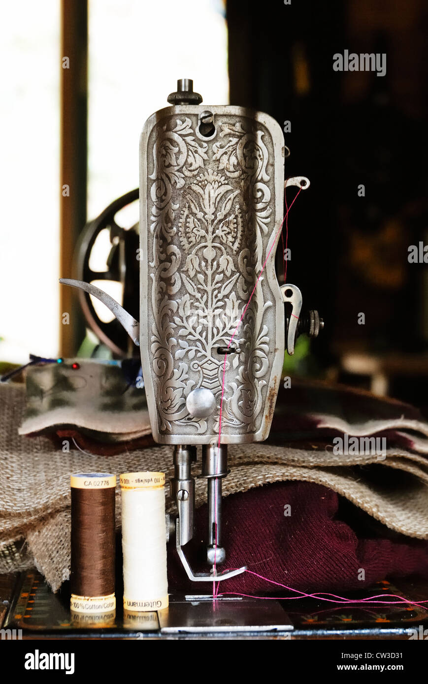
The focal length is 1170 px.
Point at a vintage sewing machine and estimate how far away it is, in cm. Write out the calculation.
Position in the image: (207, 291)
Edge pixels: (190, 82), (204, 581)
Apparent span = sqrt((204 - 190)**2 + (581 - 82)**2) = 499 px
Real span ~ 19.8 cm
Depth = focal length * real span / apparent span = 1170 * 19.8 / 499 = 46.4 cm
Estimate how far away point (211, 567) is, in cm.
47.3
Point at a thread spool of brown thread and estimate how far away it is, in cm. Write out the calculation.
Position in the image: (92, 542)
Edge pixels: (92, 612), (94, 473)
Apparent span = sqrt((94 - 92)**2 + (612 - 473)**2) = 139 px
Real span ~ 5.4 cm
Depth = focal length * real span / apparent span = 1170 * 5.4 / 139 = 45.5 cm
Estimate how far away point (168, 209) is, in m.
0.457
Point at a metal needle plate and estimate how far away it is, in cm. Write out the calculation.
Position in the image: (222, 616)
Edge pixels: (157, 613), (287, 616)
Apparent span = sqrt((287 - 157)**2 + (616 - 613)**2) = 130 px
Real span ~ 4.9 cm
Depth = focal length * real span / apparent span = 1170 * 4.9 / 130 = 44.1 cm
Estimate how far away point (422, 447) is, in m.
0.550
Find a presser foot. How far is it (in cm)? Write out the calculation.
Position in the image: (203, 575)
Edge pixels: (175, 546), (229, 578)
Apparent span = sqrt((229 - 175)**2 + (578 - 546)**2) = 63 px
Real span ~ 2.5 cm
Depth = focal length * real span / apparent span = 1170 * 2.5 / 63 = 46.4 cm
